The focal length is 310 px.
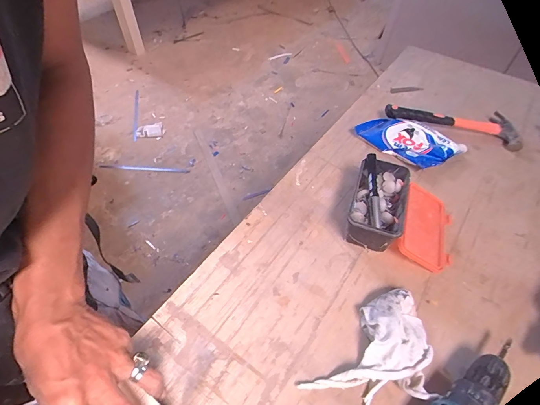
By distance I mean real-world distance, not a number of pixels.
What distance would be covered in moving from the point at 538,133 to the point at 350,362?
60.8cm

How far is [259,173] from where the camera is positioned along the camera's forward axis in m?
1.642

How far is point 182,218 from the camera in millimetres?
1462

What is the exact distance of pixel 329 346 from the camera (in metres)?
0.398

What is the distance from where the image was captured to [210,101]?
6.872 ft

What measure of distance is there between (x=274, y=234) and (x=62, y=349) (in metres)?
0.306

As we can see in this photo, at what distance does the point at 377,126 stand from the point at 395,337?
438mm

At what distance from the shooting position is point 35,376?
0.278 meters

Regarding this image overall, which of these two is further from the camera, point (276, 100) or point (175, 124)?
point (276, 100)

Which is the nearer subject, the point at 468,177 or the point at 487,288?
the point at 487,288

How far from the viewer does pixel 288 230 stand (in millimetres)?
509

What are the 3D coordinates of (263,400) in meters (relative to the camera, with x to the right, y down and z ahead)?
(-0.008, 0.229, 0.363)

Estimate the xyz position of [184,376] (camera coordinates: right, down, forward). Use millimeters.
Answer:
(-103, 209, 376)

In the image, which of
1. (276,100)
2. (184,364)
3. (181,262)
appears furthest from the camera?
(276,100)

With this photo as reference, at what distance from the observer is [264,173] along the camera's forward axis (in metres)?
1.624

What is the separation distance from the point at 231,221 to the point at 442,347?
113.5cm

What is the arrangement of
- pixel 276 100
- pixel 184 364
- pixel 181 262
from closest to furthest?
pixel 184 364, pixel 181 262, pixel 276 100

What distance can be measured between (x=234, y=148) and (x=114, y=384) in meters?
1.540

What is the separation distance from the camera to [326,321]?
1.378ft

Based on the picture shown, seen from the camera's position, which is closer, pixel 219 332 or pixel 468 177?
pixel 219 332

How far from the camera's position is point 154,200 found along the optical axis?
5.049ft

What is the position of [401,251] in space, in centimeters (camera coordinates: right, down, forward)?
(19.0, 7.0, 45.2)

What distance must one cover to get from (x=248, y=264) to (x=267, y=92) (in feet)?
5.937
